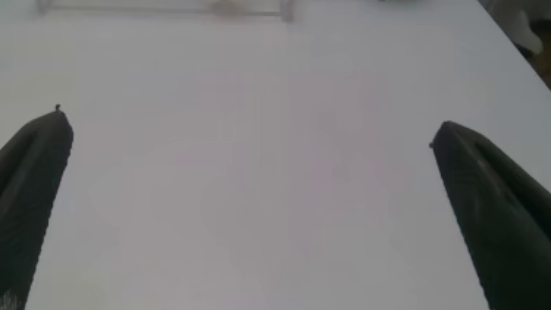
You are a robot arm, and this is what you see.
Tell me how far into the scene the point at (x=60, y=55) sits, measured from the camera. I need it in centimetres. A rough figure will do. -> about 37 cm
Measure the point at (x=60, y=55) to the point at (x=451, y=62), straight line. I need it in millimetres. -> about 326 mm
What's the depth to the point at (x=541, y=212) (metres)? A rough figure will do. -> about 0.10 m
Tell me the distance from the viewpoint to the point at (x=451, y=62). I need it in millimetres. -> about 422 mm
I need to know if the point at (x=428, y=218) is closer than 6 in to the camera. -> no
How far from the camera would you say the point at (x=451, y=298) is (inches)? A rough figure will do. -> about 10 in
